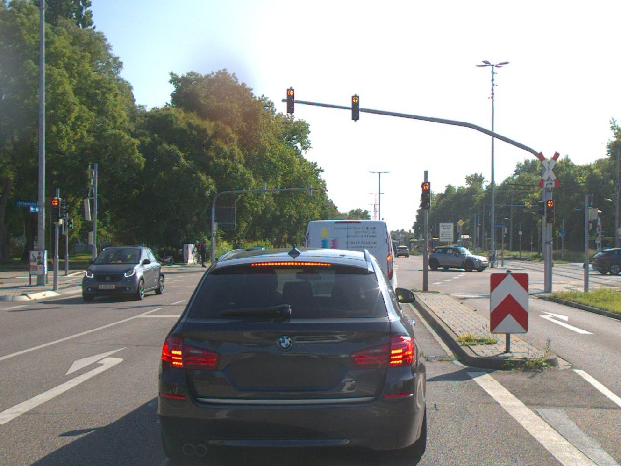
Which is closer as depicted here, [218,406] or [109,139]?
[218,406]

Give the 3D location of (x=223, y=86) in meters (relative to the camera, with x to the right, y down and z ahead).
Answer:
(-7.73, -12.48, 68.32)

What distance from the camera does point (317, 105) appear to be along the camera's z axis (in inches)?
1062

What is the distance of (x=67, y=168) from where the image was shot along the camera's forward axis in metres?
56.0

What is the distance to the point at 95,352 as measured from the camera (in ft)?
37.6

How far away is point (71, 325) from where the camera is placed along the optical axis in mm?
15431

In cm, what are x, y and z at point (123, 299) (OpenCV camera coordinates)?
(-559, 190, 2313)

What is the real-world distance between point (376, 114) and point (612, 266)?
25580mm

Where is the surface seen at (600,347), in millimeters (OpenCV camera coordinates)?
(4382, 1646, 11102)

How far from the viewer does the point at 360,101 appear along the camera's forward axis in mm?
26677

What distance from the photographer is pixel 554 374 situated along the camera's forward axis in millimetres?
9371

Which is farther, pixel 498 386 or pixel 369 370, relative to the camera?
pixel 498 386

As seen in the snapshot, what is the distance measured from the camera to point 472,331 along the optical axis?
39.6 feet

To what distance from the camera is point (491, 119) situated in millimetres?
54531

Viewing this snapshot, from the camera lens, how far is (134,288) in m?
22.7

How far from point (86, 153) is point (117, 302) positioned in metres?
35.4

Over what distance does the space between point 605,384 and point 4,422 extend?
608 centimetres

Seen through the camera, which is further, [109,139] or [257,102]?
[257,102]

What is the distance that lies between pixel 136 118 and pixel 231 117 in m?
8.05

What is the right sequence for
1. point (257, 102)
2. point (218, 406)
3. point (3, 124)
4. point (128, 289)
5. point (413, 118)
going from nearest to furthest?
point (218, 406), point (128, 289), point (413, 118), point (3, 124), point (257, 102)

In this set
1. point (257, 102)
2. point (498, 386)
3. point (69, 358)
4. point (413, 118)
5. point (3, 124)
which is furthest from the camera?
point (257, 102)

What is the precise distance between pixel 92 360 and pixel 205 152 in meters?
48.8

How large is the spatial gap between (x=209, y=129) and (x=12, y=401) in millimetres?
52338
